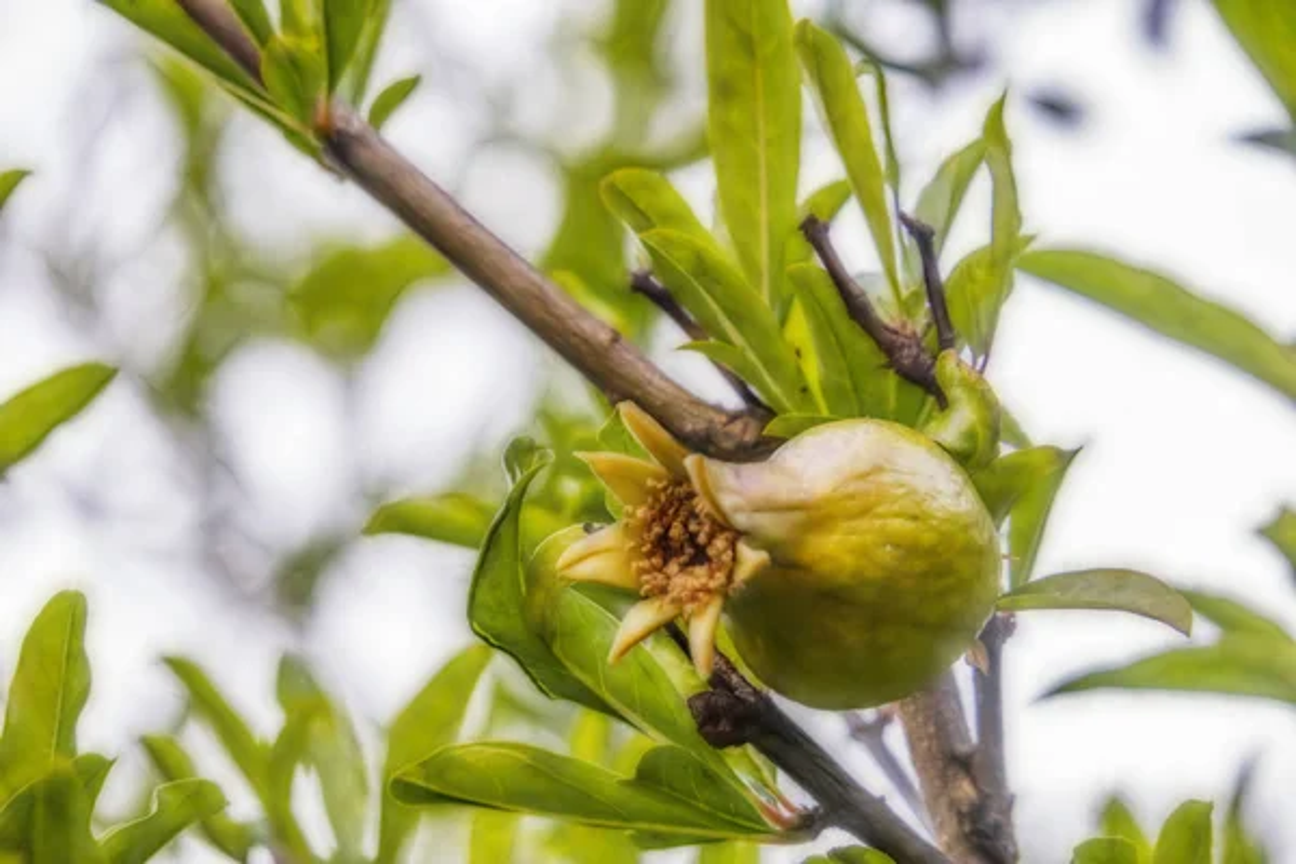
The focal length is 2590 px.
The vector from the narrow pointed leaf at pixel x=849, y=135 to pixel x=325, y=143 has a length of 8 centimeters.
The depth gap between the unripe green pomegranate at pixel x=804, y=556 and the farther narrow pointed leaf at pixel x=849, y=135 is 6 centimeters.
From the viewpoint of this photo, the thin twig at pixel x=871, y=320 is 37 centimeters away.
The green leaf at pixel x=556, y=789 has a depth from the camera of 35 centimeters.
Looking at pixel x=325, y=143 and pixel x=774, y=640, the camera sits closer to pixel x=774, y=640.
The range from the camera to pixel x=68, y=387 is 43 centimeters.
Looking through the camera, pixel x=1292, y=679 is about 39 centimeters away.
